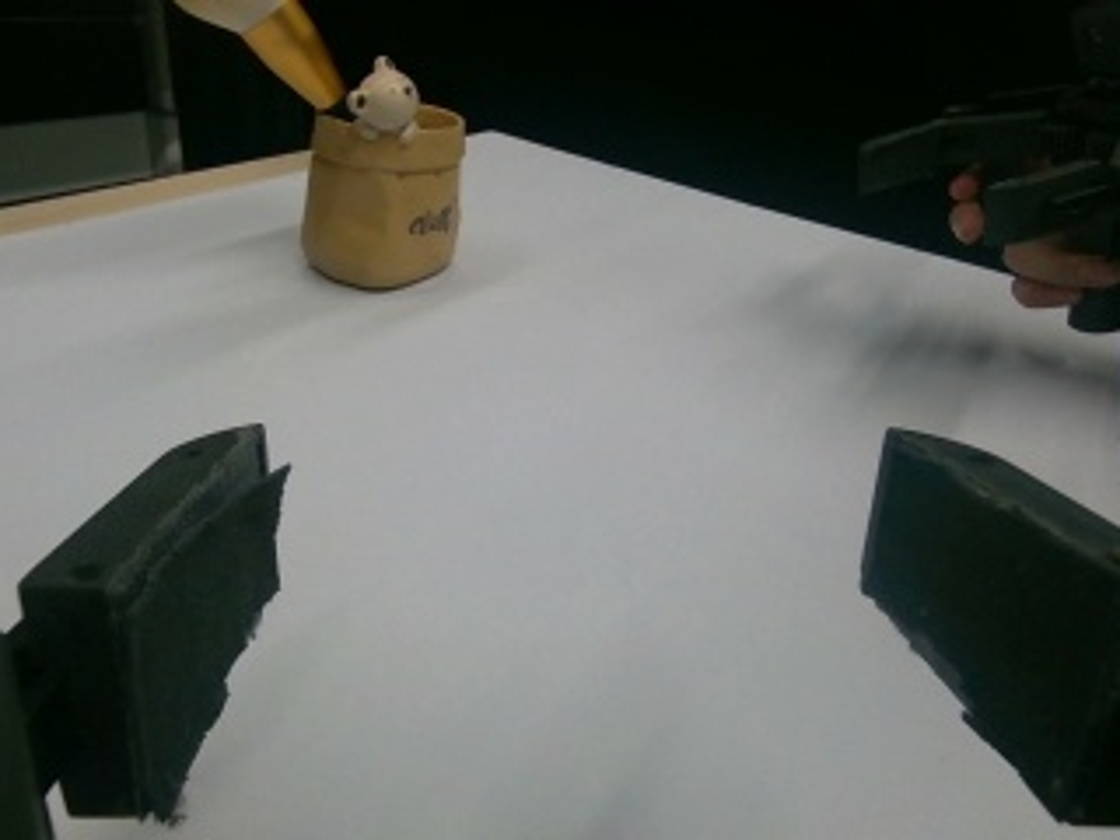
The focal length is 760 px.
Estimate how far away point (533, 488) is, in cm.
26.7
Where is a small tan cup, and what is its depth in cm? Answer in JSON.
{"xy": [383, 183], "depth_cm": 35.8}
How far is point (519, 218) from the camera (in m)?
0.499
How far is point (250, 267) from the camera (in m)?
0.391
